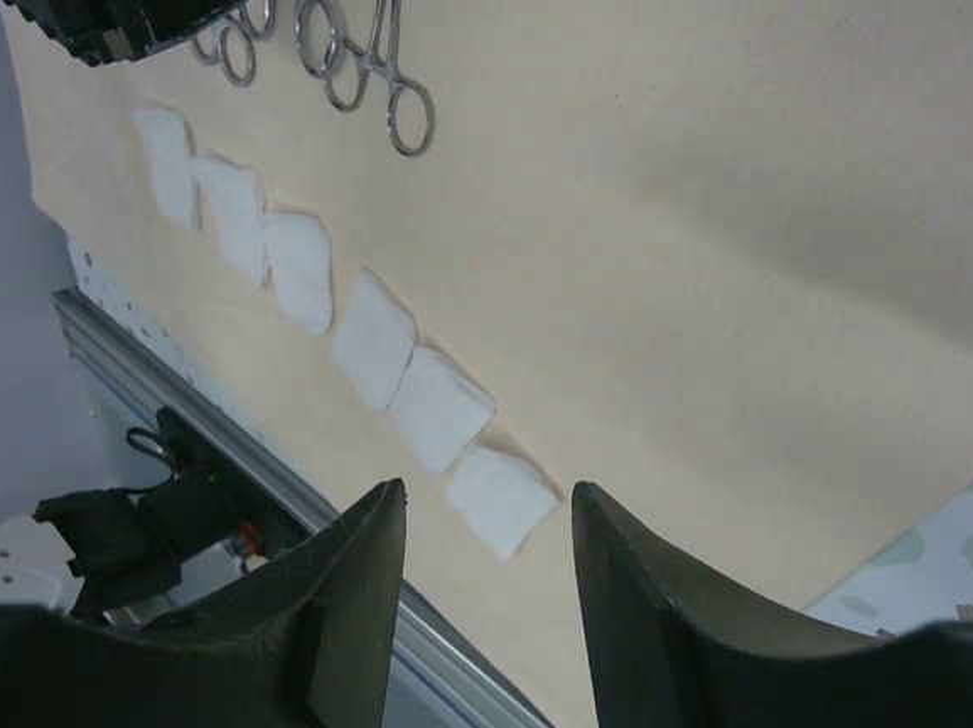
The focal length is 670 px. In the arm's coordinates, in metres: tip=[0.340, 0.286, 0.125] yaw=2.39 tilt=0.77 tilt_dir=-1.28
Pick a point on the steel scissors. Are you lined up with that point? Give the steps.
Steel scissors: pixel (370, 63)
Where the gripper would land, going straight down: (698, 344)
Gap right in the image: about -0.149 m
Gap up in the image: about 0.082 m
Image right, in the arm's axes = (cos(yaw), sin(yaw)) = (cos(2.39), sin(2.39)) = (-0.731, 0.683)
Image up, in the arm's axes = (-sin(yaw), cos(yaw)) = (-0.683, -0.731)
Move = gap right * image right + gap up * image up = -0.149 * (-0.731, 0.683) + 0.082 * (-0.683, -0.731) = (0.053, -0.162) m
Target = tip + move = (0.340, 0.286) + (0.053, -0.162) = (0.393, 0.124) m
Length of the move = sqrt(0.053^2 + (-0.162)^2) = 0.170 m
Lined up (within 0.02 m)? 0.170 >= 0.02, so no
